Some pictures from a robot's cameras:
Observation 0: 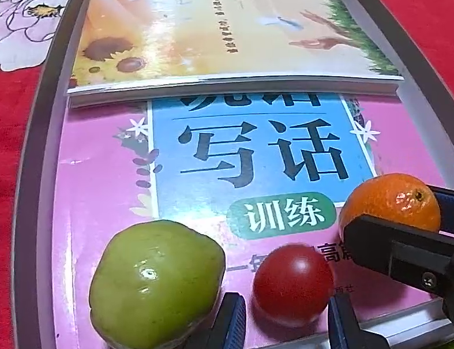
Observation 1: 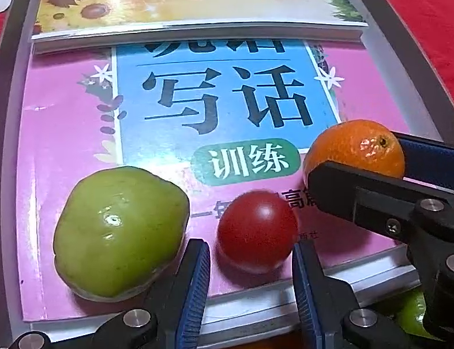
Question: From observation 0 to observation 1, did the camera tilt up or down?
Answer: Down

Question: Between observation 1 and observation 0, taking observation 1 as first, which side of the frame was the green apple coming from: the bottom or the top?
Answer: The top

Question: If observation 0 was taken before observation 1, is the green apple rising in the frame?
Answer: Yes

